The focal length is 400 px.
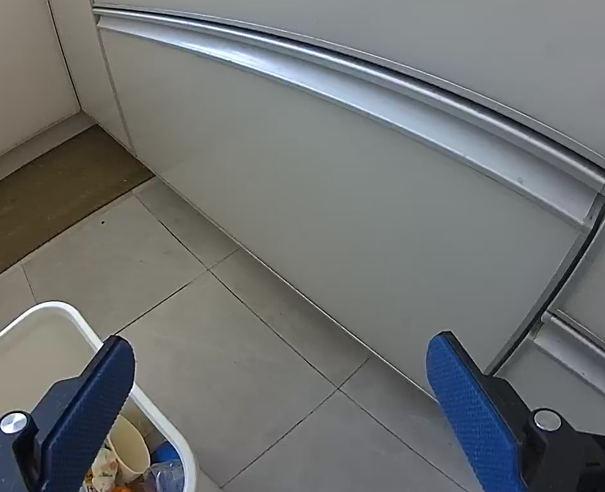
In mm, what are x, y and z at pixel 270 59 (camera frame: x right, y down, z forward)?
(-25, -154, 302)

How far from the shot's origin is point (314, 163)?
0.337m

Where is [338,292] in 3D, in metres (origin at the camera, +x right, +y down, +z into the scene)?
(0.040, 0.052, 0.437)

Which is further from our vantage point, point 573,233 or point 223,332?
point 223,332

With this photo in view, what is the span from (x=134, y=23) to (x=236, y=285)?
17.00 inches

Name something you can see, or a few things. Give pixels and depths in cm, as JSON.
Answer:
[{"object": "floor tiles", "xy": [289, 387], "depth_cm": 51.5}]

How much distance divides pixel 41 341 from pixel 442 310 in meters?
0.353

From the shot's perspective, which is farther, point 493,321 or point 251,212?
point 251,212

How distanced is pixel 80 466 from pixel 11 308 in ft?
2.386

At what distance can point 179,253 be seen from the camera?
0.684 meters

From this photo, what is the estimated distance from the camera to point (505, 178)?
0.206 m

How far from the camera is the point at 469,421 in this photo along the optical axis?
3.37 inches

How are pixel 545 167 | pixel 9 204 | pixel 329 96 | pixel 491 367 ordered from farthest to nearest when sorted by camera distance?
1. pixel 9 204
2. pixel 491 367
3. pixel 329 96
4. pixel 545 167

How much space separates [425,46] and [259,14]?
5.88 inches

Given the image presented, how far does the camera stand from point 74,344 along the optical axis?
1.013 ft

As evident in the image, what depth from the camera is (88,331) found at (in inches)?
10.71

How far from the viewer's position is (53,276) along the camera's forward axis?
0.648 m

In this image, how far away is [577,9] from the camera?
0.124 metres
